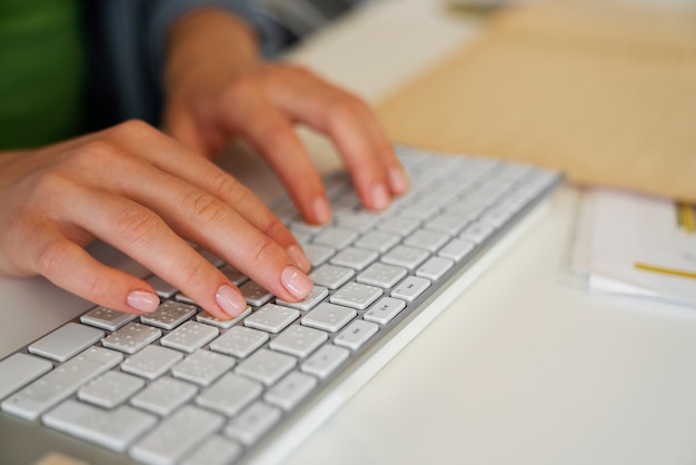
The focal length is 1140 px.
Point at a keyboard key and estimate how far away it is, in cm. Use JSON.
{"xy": [100, 424], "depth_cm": 29.7}
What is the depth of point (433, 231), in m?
0.38
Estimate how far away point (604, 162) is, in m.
0.44
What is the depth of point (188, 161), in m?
0.37
